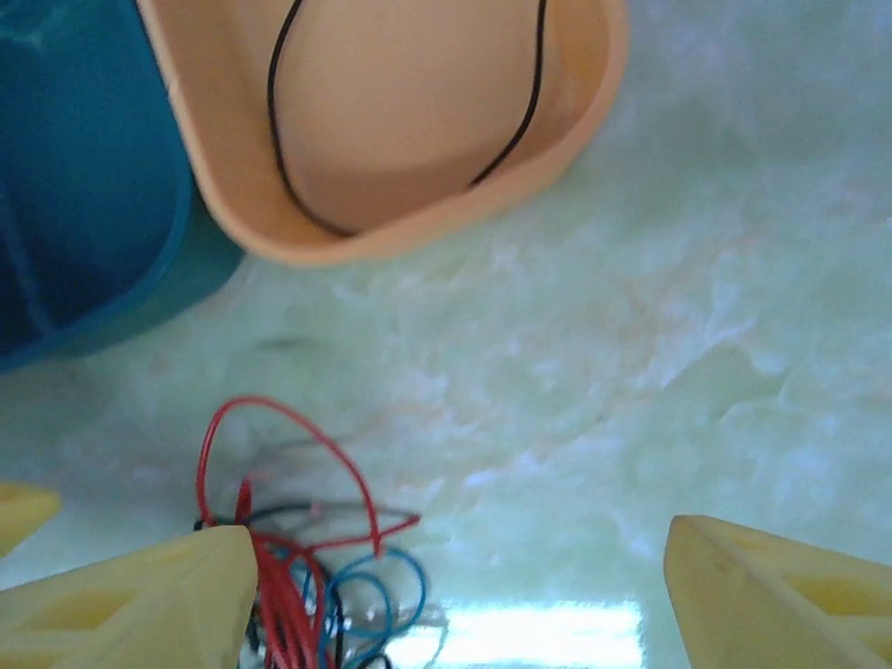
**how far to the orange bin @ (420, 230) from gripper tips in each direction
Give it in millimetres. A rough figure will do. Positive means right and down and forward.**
-12, -26, 119

